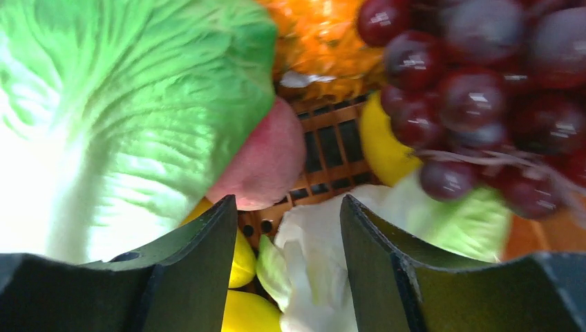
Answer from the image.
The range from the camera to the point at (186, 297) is 7.6 centimetres.
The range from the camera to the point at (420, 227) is 13.2 centimetres.
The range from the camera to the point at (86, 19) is 11.8 centimetres.
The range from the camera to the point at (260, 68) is 14.3 centimetres.
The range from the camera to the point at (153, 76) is 12.5 centimetres.
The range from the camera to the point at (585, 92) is 8.5 centimetres.
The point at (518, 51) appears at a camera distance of 8.6 centimetres.
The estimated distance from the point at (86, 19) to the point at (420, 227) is 16.4 centimetres.
